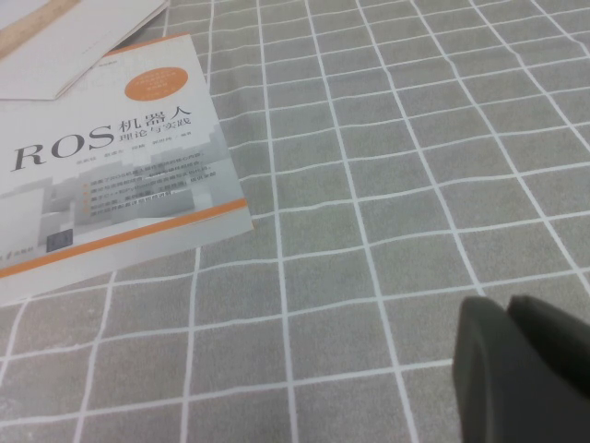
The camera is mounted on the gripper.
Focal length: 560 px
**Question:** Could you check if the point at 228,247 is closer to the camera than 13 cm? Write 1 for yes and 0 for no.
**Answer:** 0

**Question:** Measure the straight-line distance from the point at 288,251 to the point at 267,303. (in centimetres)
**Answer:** 3.6 cm

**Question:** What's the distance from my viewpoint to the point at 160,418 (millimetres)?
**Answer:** 241 mm

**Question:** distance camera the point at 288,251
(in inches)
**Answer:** 11.8 in

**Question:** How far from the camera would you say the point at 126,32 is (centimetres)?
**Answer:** 51.3 cm

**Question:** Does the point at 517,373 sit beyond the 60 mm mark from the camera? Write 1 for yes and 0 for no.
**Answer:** 1

